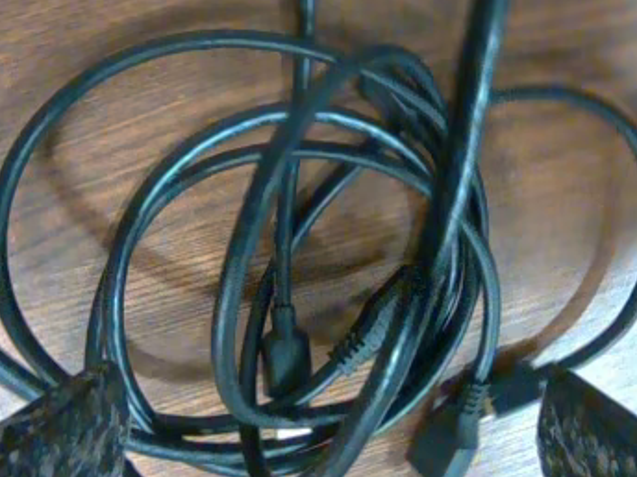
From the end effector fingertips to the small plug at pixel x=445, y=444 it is 14 cm.
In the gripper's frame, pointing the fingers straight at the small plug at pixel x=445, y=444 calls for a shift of 4 cm to the right and 11 cm down.
